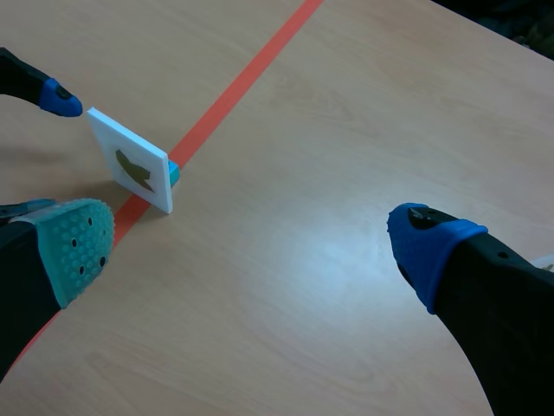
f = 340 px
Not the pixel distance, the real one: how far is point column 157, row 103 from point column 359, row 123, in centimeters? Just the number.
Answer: 22.4
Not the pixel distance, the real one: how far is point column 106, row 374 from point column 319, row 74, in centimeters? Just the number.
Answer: 37.1
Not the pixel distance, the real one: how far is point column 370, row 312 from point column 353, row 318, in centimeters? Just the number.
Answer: 1.7
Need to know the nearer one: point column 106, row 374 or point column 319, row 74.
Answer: point column 106, row 374
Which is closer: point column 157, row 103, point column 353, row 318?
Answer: point column 353, row 318
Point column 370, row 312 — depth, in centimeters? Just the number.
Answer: 30.2
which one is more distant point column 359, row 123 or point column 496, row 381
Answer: point column 359, row 123
